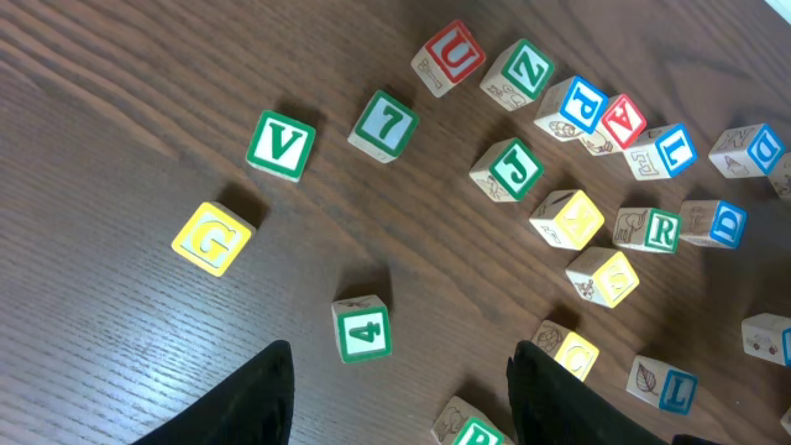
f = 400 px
As a diptych made by cutting this image in two, which panel shows the yellow cube at (210, 241), right or left?
Answer:
left
If this picture were projected onto a screen, which side would the yellow cube at (210, 241) be on for the audience in front: right or left?
Answer:
left
